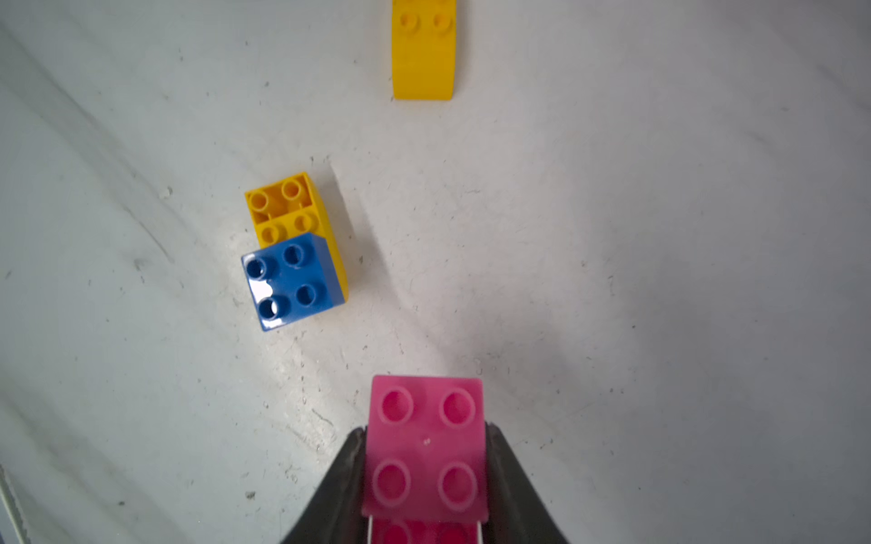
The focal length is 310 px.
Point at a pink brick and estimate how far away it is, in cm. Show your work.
Pixel: (424, 433)
Endpoints: (366, 447), (485, 451)
Apparent size = √((485 − 366)² + (451 − 447)²) = 119 px
True size ≈ 3.2 cm
Distance = focal length × true size / apparent size = 310 × 3.2 / 119 = 8.3 cm
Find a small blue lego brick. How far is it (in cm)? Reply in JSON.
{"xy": [291, 269], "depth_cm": 12.8}
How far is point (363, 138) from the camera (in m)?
0.168
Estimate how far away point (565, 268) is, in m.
0.169
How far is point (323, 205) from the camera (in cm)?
16.2
